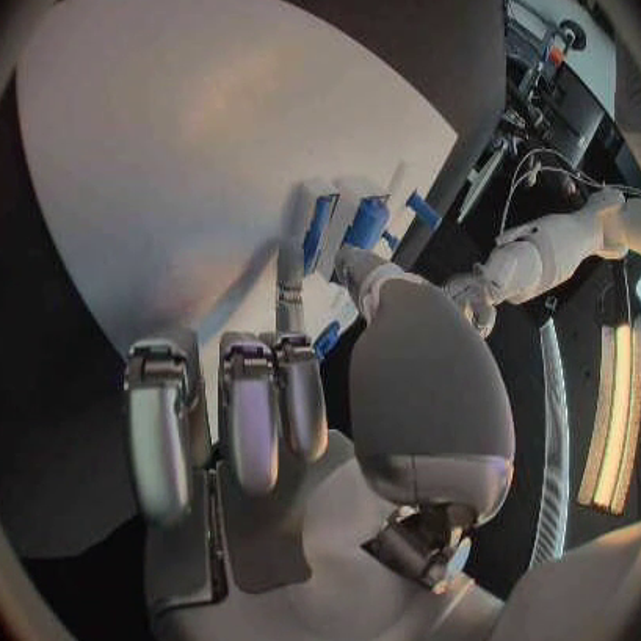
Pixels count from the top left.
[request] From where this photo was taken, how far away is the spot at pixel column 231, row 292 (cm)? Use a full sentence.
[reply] The spot at pixel column 231, row 292 is at a depth of 12.2 centimetres.
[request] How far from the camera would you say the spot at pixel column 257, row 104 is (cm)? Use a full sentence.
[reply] The depth of the spot at pixel column 257, row 104 is 6.3 centimetres.
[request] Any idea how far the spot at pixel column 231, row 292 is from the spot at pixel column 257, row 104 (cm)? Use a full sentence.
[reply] Between the spot at pixel column 231, row 292 and the spot at pixel column 257, row 104, the distance is 8.5 centimetres.
